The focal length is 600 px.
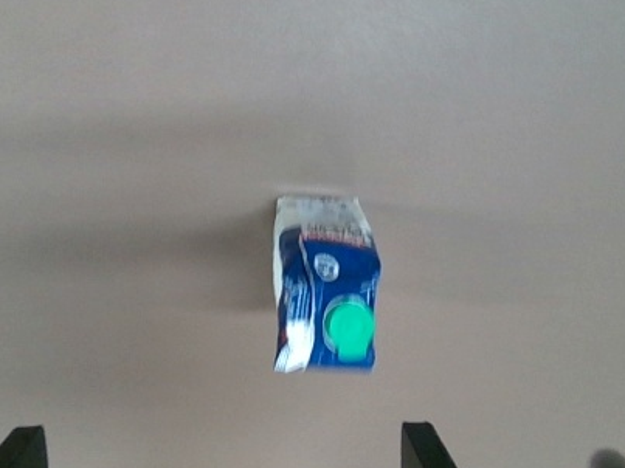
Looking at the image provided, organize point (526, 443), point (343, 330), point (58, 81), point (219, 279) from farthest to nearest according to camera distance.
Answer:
point (526, 443) → point (219, 279) → point (58, 81) → point (343, 330)

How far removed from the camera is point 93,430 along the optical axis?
2.035 feet

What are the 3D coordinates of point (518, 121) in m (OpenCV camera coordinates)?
(0.185, -0.102, 0.554)

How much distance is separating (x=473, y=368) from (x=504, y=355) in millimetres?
33

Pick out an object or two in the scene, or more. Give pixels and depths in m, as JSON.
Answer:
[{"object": "milk", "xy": [328, 302], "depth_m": 0.383}]

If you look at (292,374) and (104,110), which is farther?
(292,374)

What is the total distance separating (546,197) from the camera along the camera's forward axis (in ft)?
1.886

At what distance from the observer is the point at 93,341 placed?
1.944 feet

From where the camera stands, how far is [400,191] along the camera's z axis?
0.566 meters

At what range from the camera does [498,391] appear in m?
0.629

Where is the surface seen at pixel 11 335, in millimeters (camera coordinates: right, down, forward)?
(-305, 103, 586)

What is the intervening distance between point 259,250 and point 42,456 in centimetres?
43.2

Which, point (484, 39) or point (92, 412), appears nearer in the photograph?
point (484, 39)

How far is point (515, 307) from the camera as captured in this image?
1.982 feet

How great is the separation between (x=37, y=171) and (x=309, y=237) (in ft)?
0.936

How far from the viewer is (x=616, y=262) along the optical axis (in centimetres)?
59.6

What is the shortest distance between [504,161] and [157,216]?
327mm

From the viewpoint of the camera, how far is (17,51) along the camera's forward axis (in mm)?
513
